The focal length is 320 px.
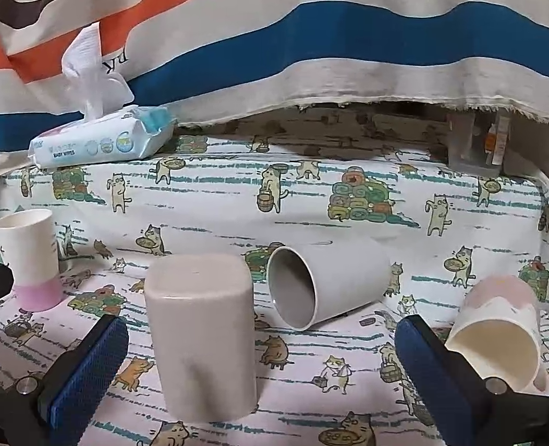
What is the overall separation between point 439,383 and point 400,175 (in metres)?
0.300

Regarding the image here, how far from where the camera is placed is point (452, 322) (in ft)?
1.133

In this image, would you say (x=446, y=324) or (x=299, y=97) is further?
(x=446, y=324)

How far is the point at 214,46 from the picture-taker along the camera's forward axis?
0.363 metres

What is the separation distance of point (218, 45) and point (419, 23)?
256 millimetres

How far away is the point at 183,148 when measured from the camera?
456 mm

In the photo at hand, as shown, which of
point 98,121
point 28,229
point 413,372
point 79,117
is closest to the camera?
point 413,372

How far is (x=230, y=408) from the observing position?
0.188 m

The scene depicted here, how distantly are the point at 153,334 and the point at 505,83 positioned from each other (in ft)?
1.232

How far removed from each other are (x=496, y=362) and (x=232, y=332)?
23.6cm

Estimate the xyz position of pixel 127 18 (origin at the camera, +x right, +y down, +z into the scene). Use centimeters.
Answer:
(-22.3, -31.7, 38.3)

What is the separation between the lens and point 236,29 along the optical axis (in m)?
0.348

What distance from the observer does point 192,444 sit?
0.166 meters

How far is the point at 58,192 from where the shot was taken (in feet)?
1.308

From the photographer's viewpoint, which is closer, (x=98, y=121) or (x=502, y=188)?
(x=502, y=188)

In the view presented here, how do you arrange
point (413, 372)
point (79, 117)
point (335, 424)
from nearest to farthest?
point (413, 372)
point (335, 424)
point (79, 117)

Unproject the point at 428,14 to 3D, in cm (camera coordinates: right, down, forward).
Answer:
(19.1, -25.4, 29.8)

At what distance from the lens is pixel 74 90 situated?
374 mm

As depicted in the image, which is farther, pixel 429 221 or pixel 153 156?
pixel 153 156

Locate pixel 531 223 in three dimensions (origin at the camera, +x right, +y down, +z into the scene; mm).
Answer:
(351, 1, 333)

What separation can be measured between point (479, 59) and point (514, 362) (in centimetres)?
28.4

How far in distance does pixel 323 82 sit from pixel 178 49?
0.221 meters

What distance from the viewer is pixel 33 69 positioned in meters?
0.376
